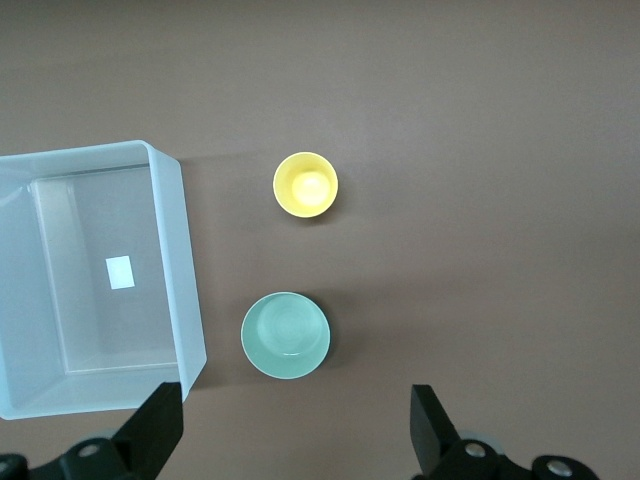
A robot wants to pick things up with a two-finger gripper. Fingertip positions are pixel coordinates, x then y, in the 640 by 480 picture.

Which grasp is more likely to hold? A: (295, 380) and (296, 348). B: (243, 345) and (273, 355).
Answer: A

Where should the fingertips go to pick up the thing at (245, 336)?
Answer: [[246, 359], [270, 342]]

